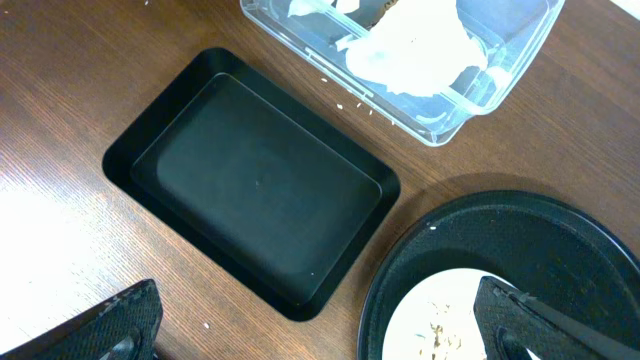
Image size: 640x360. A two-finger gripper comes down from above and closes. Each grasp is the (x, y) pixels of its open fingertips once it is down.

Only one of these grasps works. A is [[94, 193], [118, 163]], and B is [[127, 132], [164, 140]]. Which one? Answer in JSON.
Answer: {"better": "B", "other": "finger_hits_object"}

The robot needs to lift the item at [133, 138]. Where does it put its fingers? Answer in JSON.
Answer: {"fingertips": [[176, 254], [200, 224]]}

